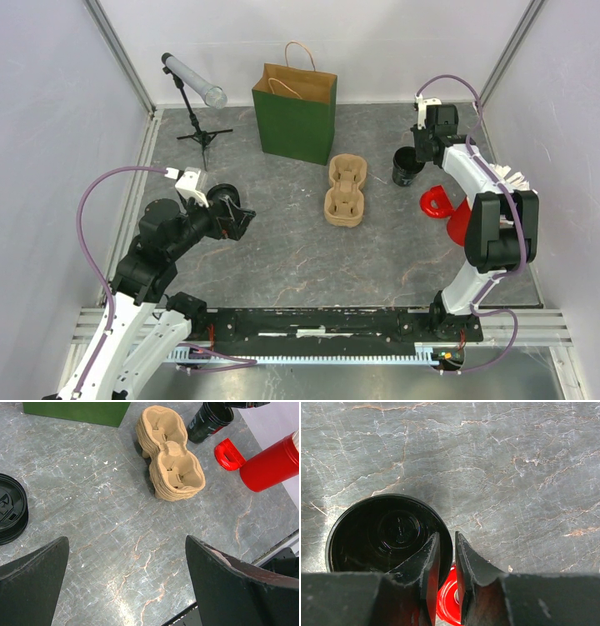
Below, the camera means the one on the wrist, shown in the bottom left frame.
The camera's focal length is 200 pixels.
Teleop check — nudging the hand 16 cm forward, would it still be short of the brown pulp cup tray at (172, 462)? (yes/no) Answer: yes
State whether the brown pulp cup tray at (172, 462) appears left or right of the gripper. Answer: From the hand's current position, the brown pulp cup tray at (172, 462) is to the right.
